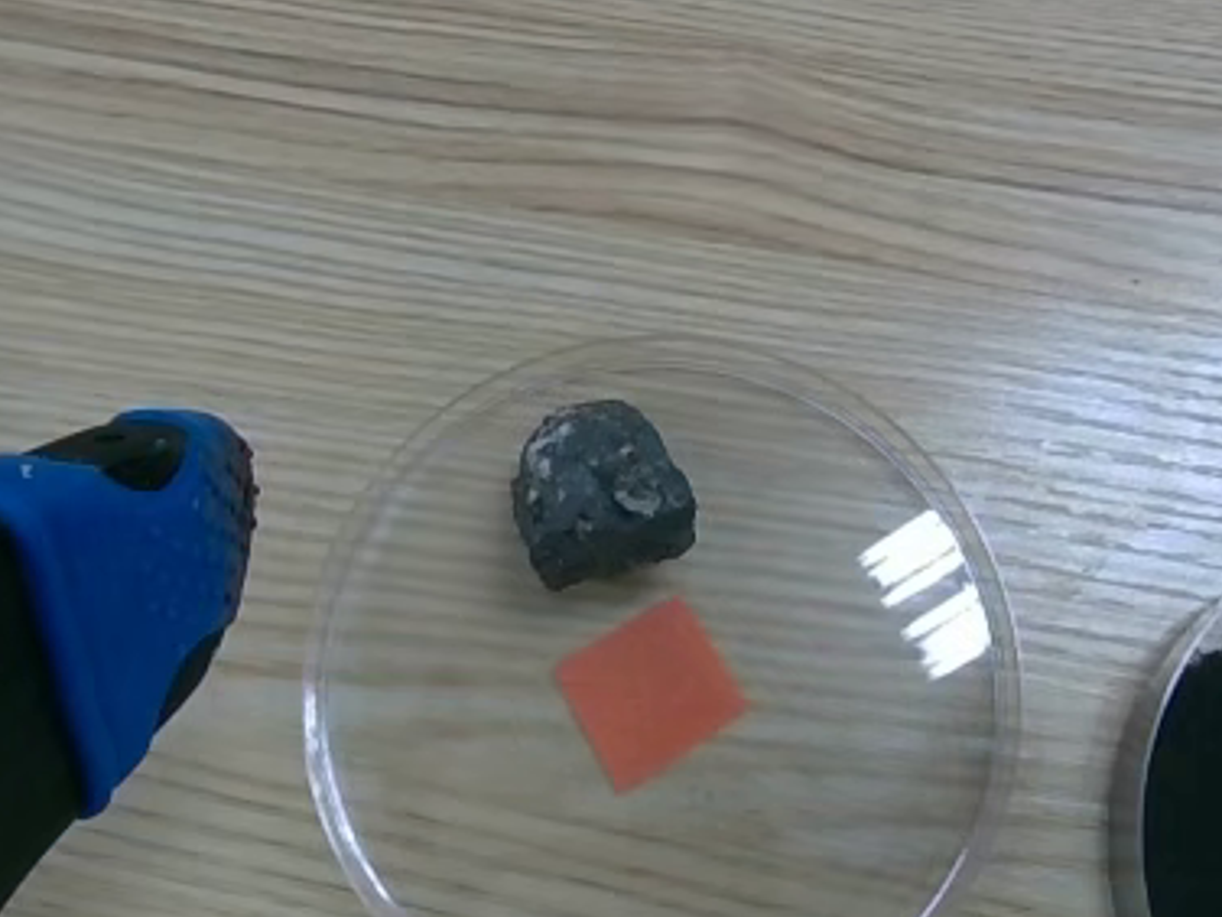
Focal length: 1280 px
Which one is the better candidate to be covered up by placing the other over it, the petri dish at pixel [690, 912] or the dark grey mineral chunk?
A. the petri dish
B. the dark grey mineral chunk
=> B
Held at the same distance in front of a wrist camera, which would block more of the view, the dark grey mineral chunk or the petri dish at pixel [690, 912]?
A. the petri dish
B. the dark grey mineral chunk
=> A
